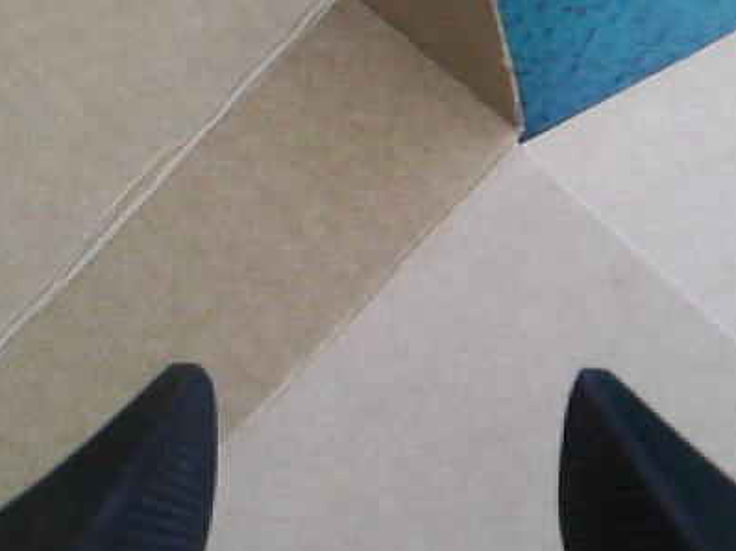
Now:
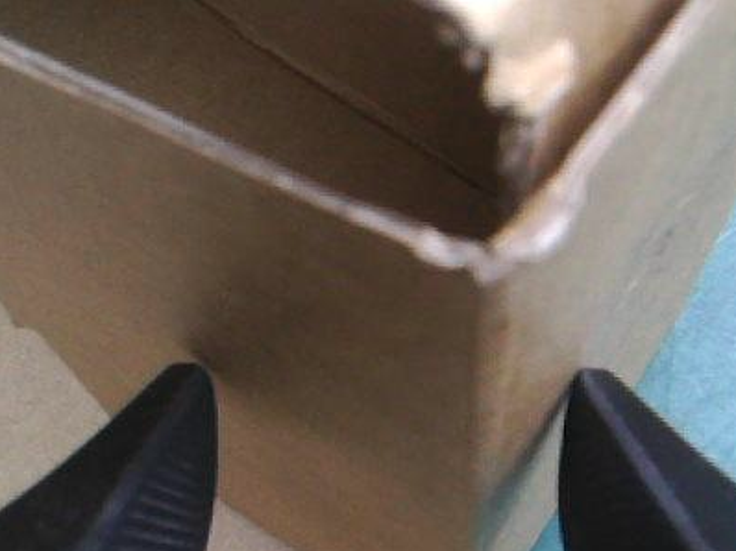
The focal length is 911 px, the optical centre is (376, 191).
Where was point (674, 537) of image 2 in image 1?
on the gripper
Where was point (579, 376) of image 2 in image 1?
on the gripper
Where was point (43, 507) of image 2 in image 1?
on the gripper
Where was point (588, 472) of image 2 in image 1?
on the gripper
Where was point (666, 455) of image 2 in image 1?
on the gripper
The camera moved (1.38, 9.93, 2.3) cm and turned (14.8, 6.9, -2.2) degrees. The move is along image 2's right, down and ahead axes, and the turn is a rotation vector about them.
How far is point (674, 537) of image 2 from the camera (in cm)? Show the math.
In image 1: it moves with the camera, so can't triangulate
Depth ≈ 8.1 cm
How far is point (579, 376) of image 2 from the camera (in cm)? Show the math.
In image 1: it moves with the camera, so can't triangulate
Depth ≈ 11.6 cm
